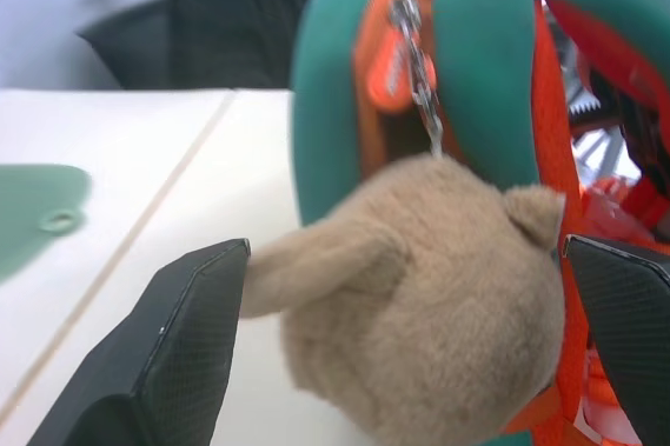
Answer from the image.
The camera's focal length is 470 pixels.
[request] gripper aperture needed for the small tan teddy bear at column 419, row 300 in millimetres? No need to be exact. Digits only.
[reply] 71
